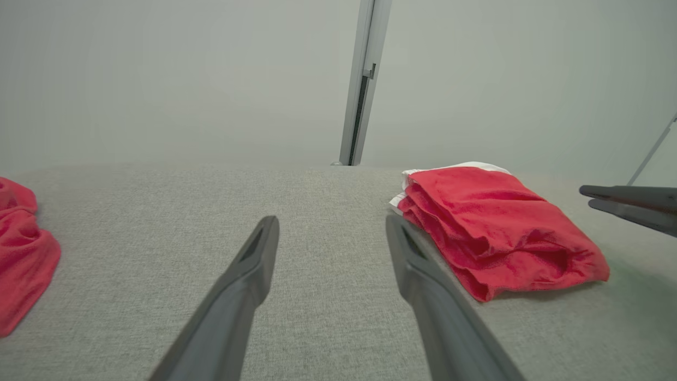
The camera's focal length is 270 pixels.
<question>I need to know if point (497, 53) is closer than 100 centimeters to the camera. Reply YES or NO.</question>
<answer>YES.</answer>
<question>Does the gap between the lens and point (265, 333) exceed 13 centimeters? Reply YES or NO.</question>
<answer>YES.</answer>
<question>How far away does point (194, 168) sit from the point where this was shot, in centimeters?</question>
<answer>Looks like 37.2 centimeters.</answer>
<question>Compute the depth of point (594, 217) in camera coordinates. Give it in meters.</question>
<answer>Maybe 0.390 meters.</answer>
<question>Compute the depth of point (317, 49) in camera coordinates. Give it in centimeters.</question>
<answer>Somewhere near 62.5 centimeters.</answer>
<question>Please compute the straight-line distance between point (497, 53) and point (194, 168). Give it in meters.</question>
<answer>Somewhere around 0.748 meters.</answer>
